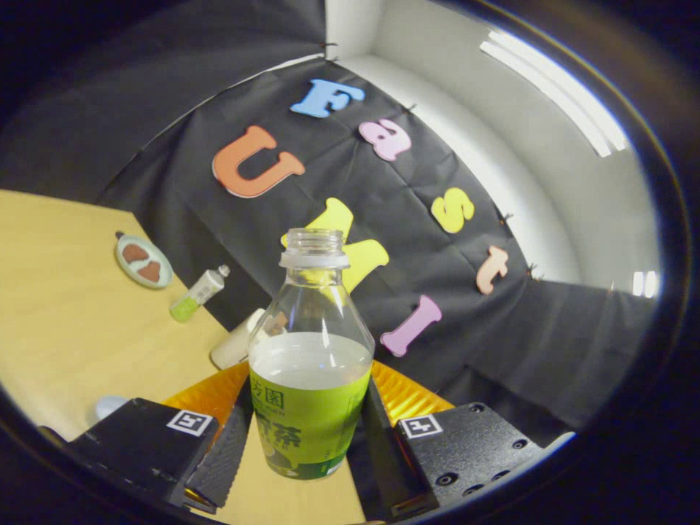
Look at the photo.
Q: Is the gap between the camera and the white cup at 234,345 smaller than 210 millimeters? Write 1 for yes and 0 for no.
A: 0
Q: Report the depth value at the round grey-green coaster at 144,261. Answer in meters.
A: 0.498 meters
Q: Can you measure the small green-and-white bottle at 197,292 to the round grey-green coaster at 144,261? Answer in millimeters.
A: 235 millimeters
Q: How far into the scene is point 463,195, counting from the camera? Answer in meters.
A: 1.007 meters
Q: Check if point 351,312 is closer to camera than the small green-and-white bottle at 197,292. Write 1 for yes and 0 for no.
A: 1
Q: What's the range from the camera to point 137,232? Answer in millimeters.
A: 582 millimeters
